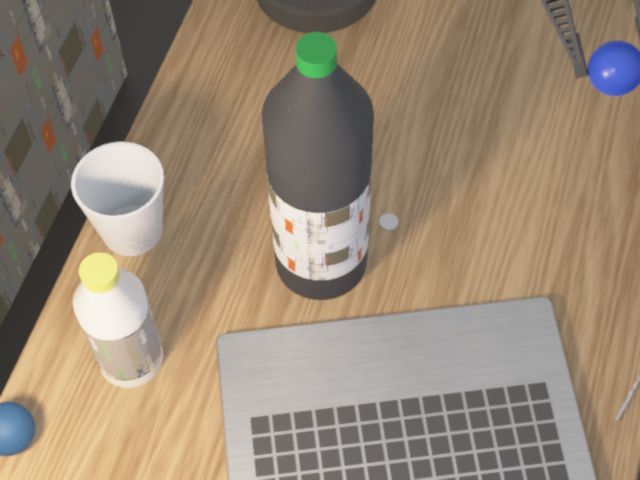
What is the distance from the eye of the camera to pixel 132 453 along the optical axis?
0.999 metres

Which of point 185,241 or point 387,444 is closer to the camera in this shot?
point 387,444

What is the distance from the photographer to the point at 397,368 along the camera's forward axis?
1.024 meters

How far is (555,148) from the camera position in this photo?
3.798 ft

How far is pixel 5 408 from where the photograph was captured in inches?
38.36

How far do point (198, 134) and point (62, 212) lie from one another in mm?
828

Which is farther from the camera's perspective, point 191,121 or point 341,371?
point 191,121

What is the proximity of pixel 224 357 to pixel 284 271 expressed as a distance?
97 millimetres

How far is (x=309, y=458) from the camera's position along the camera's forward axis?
98.1 centimetres

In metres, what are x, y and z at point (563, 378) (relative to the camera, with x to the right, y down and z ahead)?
(0.216, 0.123, 1.017)

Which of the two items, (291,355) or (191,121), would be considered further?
(191,121)

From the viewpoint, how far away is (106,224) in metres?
1.031

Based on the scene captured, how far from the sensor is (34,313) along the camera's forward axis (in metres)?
1.840

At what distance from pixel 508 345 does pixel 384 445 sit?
148mm

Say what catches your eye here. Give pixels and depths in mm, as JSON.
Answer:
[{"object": "cup", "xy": [122, 192], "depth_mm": 1108}, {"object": "bottle", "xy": [117, 322], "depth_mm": 928}]

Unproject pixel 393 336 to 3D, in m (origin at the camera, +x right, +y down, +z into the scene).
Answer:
(0.067, 0.088, 1.040)

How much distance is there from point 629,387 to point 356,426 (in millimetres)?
249

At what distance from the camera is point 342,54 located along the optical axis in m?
1.223
